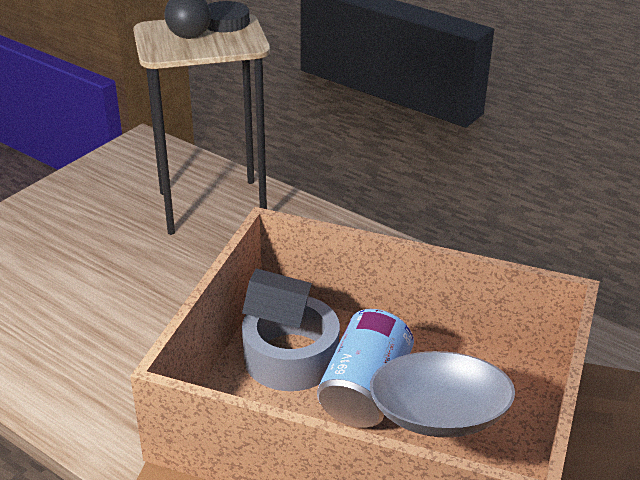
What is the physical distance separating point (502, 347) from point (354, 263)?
19.7 cm

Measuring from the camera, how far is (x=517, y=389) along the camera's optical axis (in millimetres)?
1048

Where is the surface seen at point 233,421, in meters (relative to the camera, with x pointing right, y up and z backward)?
(-0.080, -0.168, -0.880)

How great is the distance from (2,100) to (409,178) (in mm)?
1140

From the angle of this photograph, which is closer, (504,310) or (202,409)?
(202,409)

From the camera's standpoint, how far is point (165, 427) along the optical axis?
0.92m

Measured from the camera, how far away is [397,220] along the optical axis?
8.017 feet

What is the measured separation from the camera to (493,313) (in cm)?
107.6

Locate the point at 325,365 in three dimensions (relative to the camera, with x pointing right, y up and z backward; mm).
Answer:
(6, -138, -1042)

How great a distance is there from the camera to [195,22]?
1.14m

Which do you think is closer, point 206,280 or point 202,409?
point 202,409

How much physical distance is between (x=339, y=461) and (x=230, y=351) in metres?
0.27

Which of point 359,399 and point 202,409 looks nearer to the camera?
point 202,409

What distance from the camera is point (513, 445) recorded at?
983 mm

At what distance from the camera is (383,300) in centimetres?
112.1

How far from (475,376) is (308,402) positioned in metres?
0.18

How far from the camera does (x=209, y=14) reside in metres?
1.16
